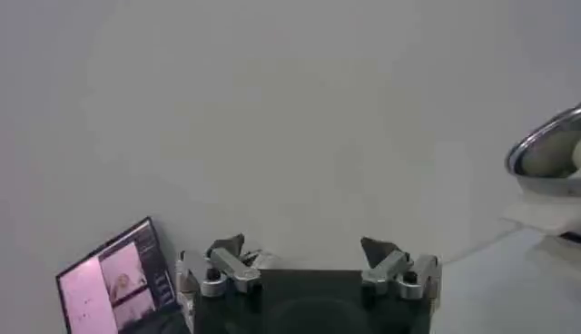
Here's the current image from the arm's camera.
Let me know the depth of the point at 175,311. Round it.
72 centimeters.
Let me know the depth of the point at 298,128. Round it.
68 centimeters.
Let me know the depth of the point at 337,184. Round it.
69 centimeters.
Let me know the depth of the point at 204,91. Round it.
71 centimeters.
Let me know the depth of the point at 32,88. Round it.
80 centimeters.
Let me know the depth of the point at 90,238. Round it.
85 centimeters.
